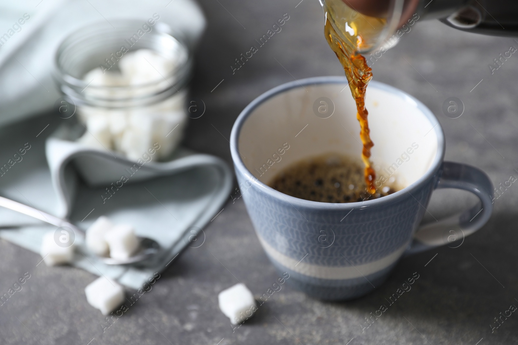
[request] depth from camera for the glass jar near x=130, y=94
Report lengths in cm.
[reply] About 39.2 cm.
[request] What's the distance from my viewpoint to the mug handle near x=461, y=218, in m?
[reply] About 0.320 m.
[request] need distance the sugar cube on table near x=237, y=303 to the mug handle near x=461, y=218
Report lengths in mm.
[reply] About 108 mm.
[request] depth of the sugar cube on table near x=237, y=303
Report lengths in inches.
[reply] About 12.4 in.
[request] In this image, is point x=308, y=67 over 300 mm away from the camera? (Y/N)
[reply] Y.
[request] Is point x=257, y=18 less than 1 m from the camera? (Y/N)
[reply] Y.
